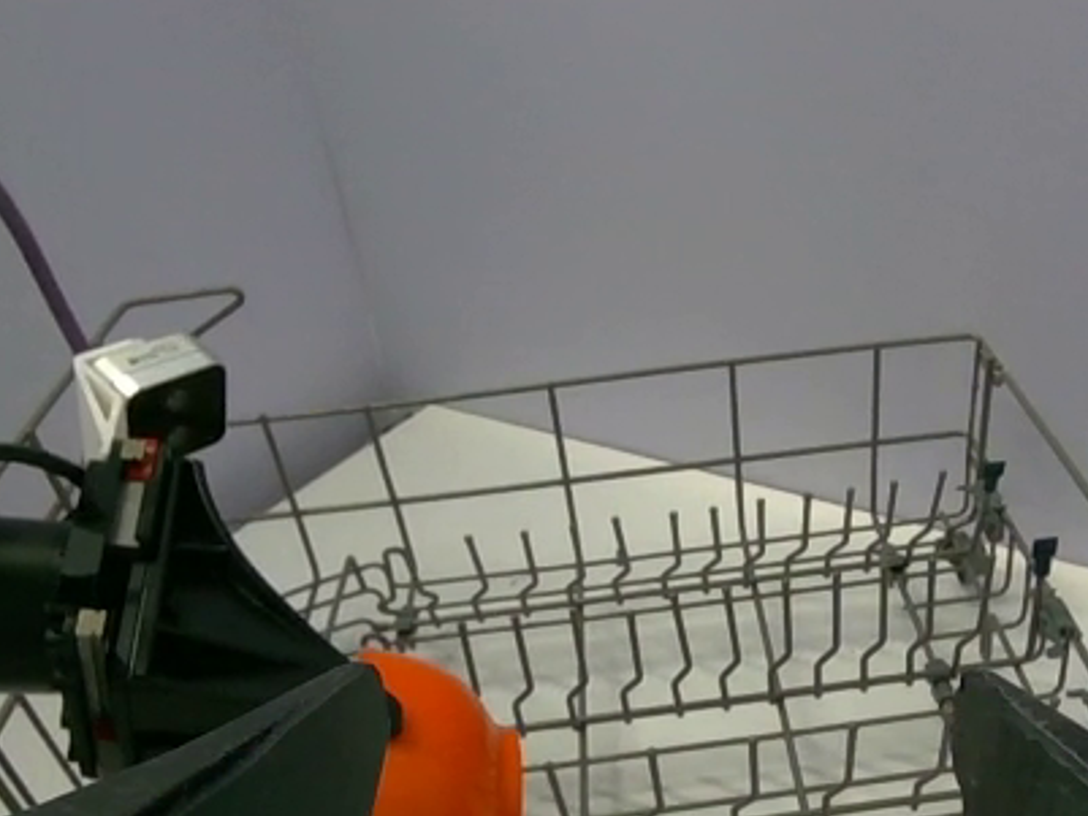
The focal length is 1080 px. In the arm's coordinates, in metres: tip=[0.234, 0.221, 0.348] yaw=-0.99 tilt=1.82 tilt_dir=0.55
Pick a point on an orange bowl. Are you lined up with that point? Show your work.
Orange bowl: pixel (430, 795)
Spot straight below the gripper: below the picture
Offset right in the picture ≈ -0.103 m
Offset up in the picture ≈ 0.130 m
Picture right, in the arm's axes = (cos(yaw), sin(yaw)) = (cos(-0.99), sin(-0.99)) = (0.549, -0.836)
Picture up, in the arm's axes = (-sin(yaw), cos(yaw)) = (0.836, 0.549)
Move = offset right × picture right + offset up × picture up = -0.103 × (0.549, -0.836) + 0.130 × (0.836, 0.549) = (0.052, 0.157) m
Target = tip + move = (0.234, 0.221) + (0.052, 0.157) = (0.286, 0.378) m
Length of the move = √(0.052² + 0.157²) = 0.165 m
Lined up (within 0.02 m)? 0.165 ≥ 0.02, so no
